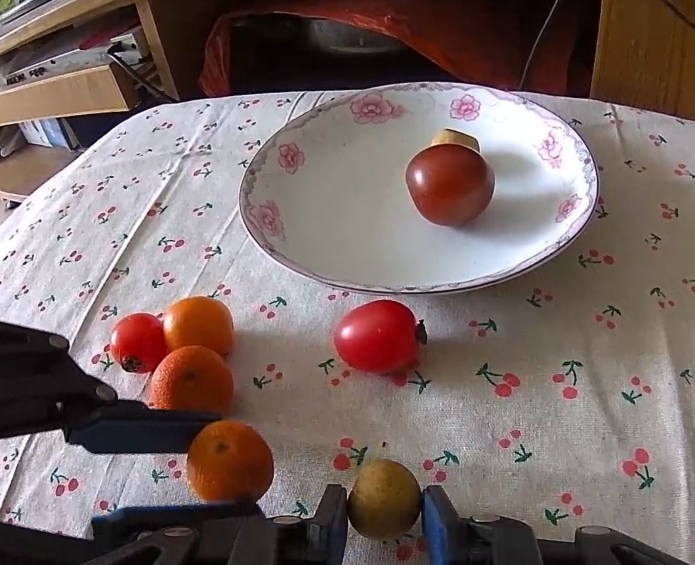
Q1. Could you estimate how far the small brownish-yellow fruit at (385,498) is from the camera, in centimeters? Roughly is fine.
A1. 13 centimeters

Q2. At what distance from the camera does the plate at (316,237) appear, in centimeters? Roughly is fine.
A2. 25 centimeters

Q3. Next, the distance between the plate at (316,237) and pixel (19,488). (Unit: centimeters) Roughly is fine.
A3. 19 centimeters

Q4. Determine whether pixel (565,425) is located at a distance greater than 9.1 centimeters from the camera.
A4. yes

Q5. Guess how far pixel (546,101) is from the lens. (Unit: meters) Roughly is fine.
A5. 0.30 meters

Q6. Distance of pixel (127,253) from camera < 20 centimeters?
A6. no

